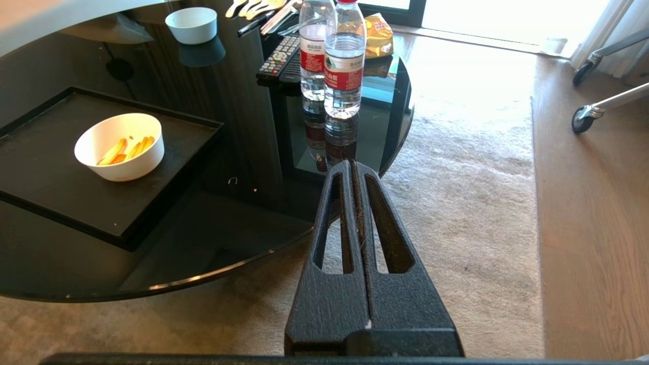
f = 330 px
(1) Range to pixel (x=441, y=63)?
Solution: Its depth is about 158.2 cm.
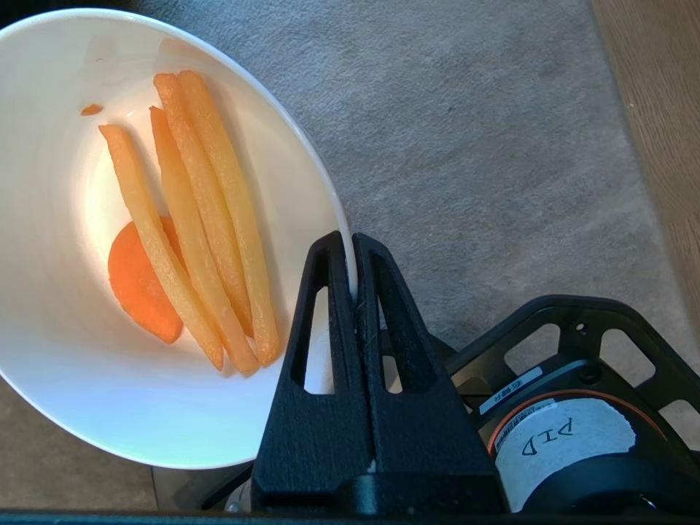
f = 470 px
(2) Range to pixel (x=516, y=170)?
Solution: Its depth is about 73.6 cm.
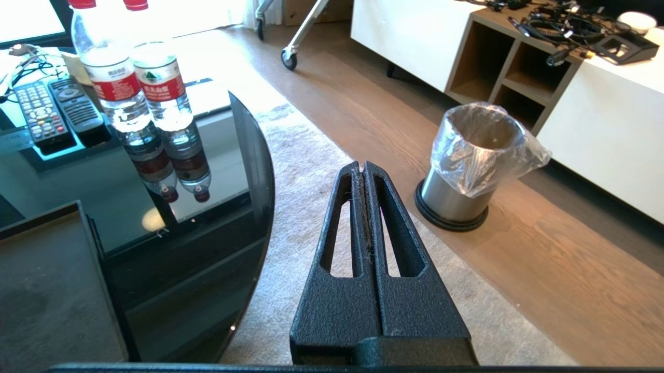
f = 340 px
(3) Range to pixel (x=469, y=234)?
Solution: Its depth is about 100.8 cm.
